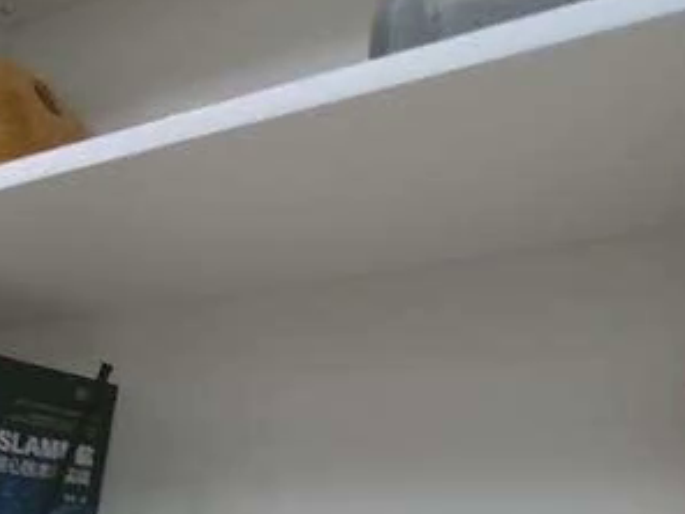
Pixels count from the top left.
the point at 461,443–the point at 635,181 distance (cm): 20.7
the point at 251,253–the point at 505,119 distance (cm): 23.8
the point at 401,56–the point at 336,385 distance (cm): 29.7
